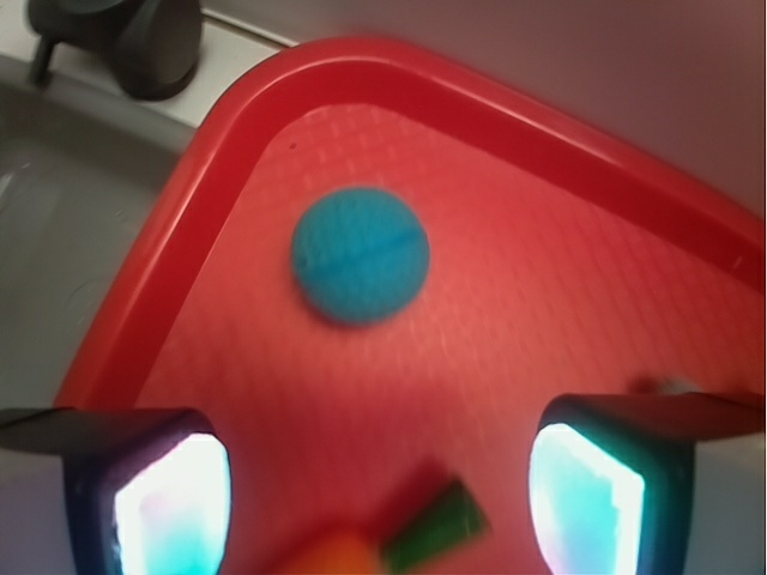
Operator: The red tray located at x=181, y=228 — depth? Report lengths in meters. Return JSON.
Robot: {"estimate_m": 0.125}
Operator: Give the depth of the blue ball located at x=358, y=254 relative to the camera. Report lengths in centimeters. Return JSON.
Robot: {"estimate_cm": 10.3}
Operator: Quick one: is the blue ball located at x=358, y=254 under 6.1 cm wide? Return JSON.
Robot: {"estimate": true}
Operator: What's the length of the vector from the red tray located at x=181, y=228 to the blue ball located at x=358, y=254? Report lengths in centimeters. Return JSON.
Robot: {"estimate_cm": 6.2}
